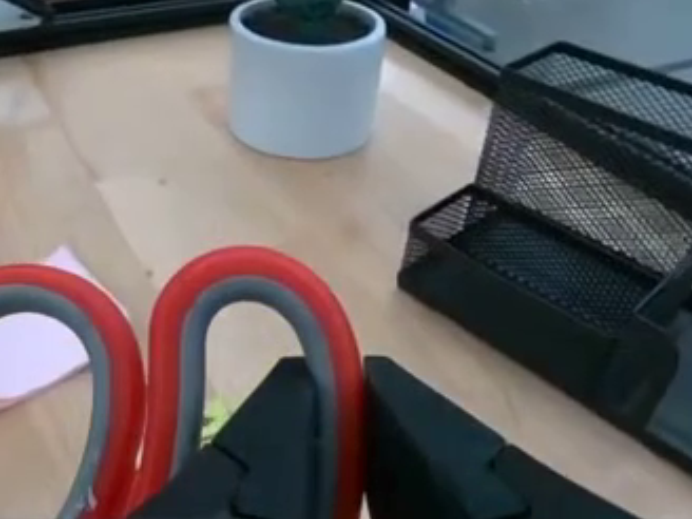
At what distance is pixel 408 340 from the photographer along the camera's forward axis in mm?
316

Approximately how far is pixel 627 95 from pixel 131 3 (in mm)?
440

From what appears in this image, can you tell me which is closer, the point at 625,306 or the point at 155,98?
the point at 625,306

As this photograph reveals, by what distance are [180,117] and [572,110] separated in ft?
0.856

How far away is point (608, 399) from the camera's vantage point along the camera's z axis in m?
0.285

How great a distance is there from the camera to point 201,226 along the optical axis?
366 millimetres

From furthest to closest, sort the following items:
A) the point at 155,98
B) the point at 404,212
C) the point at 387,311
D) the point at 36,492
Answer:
the point at 155,98
the point at 404,212
the point at 387,311
the point at 36,492

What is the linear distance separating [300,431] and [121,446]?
0.109 ft

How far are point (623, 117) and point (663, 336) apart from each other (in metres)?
0.093

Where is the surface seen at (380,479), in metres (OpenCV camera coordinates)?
(0.004, 0.028, 0.088)

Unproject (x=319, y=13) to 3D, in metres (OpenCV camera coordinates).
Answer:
(-0.017, -0.148, 0.412)

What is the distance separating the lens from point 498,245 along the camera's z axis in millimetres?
353

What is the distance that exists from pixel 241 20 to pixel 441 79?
0.185 meters

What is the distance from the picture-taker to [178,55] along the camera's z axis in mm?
541

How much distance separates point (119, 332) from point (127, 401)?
0.035 ft

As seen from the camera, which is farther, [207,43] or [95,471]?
[207,43]

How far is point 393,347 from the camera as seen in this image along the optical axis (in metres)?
0.313

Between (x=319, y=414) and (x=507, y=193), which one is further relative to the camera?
(x=507, y=193)

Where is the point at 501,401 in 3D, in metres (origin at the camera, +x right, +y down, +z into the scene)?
(0.064, 0.060, 0.295)

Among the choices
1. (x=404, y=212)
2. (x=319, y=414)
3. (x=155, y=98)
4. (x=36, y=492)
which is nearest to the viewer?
(x=319, y=414)

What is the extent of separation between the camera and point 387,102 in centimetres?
50.8

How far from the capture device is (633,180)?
0.308 metres

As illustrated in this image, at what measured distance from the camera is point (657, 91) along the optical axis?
0.319 metres
